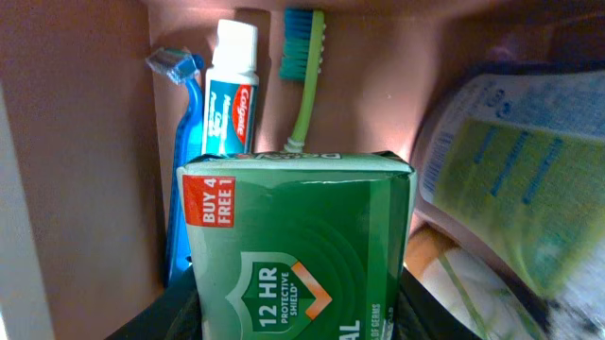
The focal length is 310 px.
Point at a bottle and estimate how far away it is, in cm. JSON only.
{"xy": [232, 78], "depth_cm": 12.2}
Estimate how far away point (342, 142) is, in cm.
15.1
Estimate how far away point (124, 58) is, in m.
0.112
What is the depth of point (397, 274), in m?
0.067
